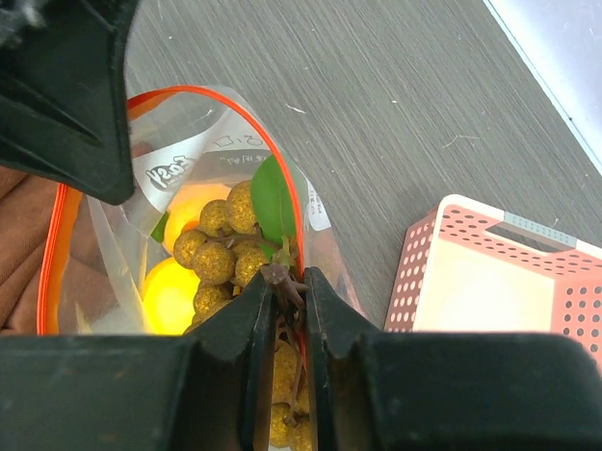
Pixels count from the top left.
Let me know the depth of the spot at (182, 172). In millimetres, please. 191 mm from the camera.
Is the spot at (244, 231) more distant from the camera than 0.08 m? yep
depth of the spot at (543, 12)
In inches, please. The spot at (543, 12) sits about 19.4 in away.
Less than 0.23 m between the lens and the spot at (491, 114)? nope
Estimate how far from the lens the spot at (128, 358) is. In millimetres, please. Looks like 33 mm.
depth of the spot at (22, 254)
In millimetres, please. Approximately 302 mm.
